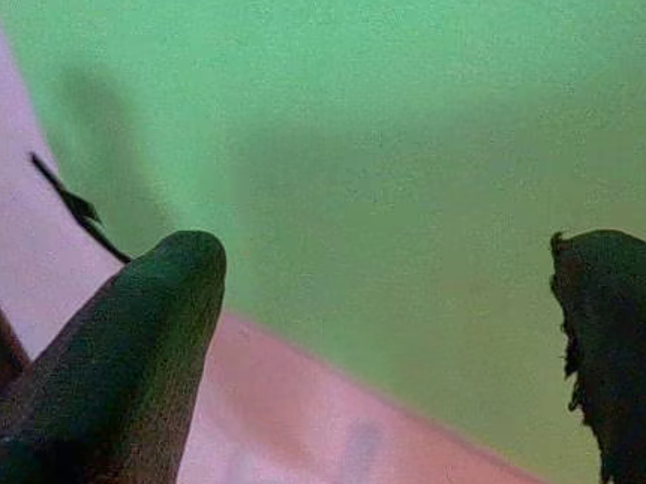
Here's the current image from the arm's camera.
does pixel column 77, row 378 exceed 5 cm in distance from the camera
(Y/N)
Y
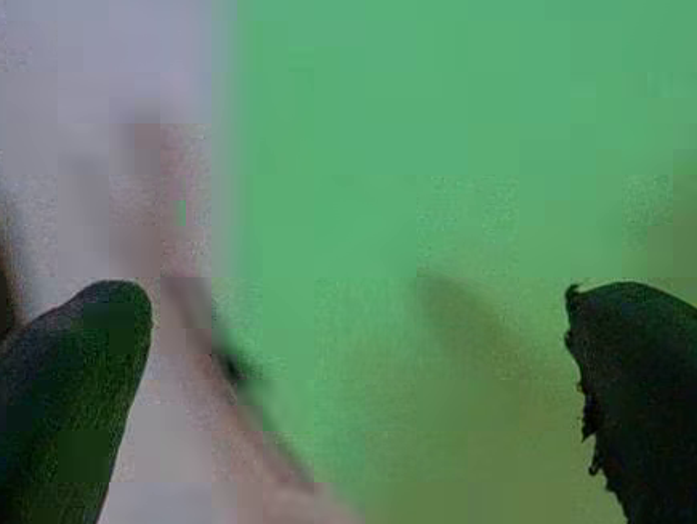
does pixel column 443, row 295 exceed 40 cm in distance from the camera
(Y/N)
N
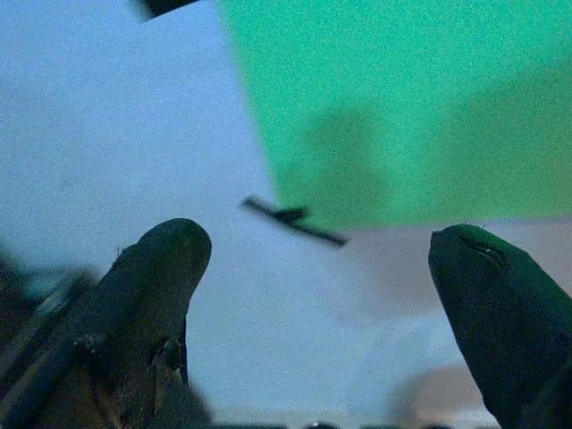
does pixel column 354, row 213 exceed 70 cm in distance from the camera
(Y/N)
N
